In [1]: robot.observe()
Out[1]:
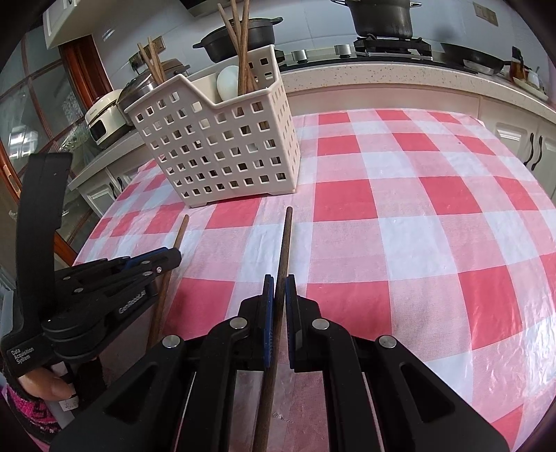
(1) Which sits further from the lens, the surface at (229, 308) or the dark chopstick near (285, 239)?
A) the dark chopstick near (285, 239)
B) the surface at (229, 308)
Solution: A) the dark chopstick near (285, 239)
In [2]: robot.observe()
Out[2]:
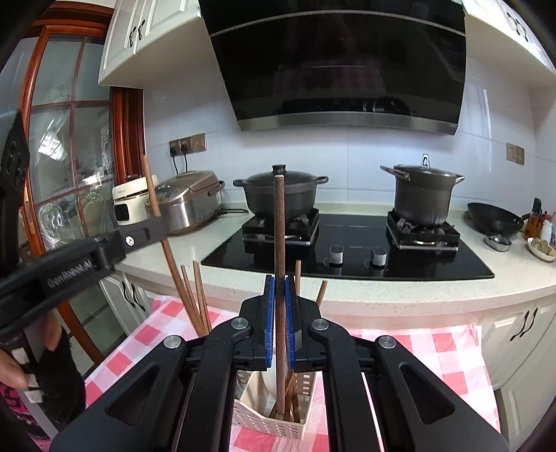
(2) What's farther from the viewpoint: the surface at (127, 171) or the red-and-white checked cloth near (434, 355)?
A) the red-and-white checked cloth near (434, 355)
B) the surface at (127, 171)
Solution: B) the surface at (127, 171)
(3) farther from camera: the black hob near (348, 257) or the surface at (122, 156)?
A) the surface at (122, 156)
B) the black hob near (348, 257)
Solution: A) the surface at (122, 156)
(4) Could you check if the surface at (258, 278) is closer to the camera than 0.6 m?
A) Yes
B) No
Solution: A) Yes
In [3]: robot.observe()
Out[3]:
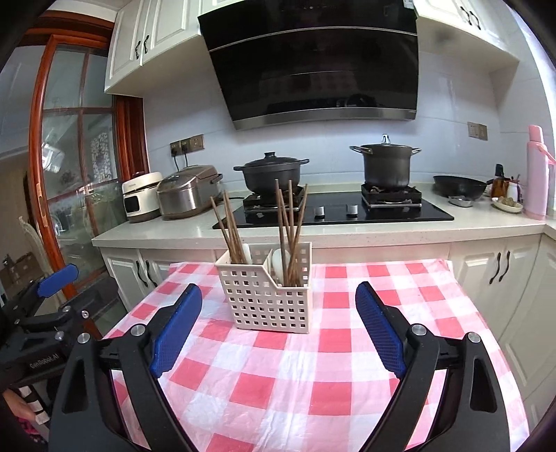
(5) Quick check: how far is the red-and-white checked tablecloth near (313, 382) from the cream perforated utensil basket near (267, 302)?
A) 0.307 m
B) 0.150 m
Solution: B) 0.150 m
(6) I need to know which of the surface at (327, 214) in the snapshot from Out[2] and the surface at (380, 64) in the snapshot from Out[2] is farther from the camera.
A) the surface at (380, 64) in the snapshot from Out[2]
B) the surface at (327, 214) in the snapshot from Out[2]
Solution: B) the surface at (327, 214) in the snapshot from Out[2]
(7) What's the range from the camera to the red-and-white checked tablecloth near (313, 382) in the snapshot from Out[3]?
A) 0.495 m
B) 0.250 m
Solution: B) 0.250 m
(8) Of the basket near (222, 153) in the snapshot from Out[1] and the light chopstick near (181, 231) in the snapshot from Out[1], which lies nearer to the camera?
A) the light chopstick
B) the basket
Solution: B) the basket
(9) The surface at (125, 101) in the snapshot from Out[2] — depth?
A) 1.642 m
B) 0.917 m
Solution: B) 0.917 m
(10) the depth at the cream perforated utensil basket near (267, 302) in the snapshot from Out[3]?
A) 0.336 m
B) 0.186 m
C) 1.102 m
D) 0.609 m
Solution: A) 0.336 m
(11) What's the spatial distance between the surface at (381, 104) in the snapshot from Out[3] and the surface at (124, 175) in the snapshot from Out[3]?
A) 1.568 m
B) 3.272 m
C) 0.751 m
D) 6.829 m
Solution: A) 1.568 m
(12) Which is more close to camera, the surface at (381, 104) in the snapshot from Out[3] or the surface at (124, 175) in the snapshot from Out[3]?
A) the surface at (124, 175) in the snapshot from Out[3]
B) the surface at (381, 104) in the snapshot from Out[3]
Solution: B) the surface at (381, 104) in the snapshot from Out[3]
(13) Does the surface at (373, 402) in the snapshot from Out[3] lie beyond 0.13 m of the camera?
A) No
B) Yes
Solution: B) Yes
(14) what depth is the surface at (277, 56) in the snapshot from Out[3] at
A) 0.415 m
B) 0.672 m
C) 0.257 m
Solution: B) 0.672 m
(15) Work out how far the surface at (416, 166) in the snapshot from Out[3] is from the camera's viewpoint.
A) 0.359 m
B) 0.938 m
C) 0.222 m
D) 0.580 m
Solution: B) 0.938 m
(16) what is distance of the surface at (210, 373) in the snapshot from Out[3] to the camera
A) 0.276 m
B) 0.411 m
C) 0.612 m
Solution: A) 0.276 m
